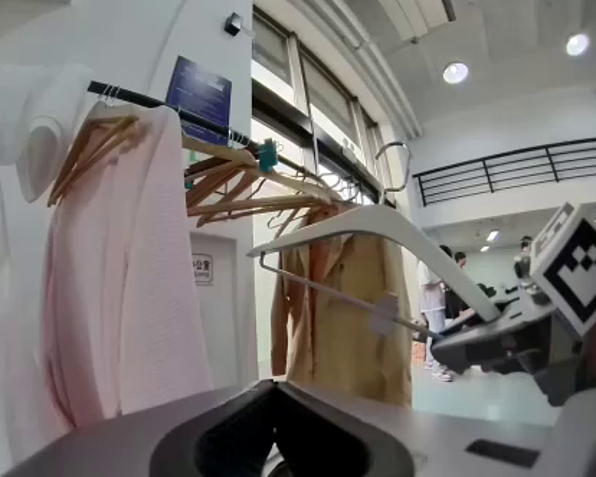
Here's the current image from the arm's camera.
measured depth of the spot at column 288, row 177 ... 53cm
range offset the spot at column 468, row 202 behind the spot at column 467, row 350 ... 348cm
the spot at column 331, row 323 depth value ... 67cm
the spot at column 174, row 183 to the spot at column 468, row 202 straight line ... 482cm
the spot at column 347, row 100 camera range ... 344cm
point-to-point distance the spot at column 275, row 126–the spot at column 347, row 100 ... 245cm
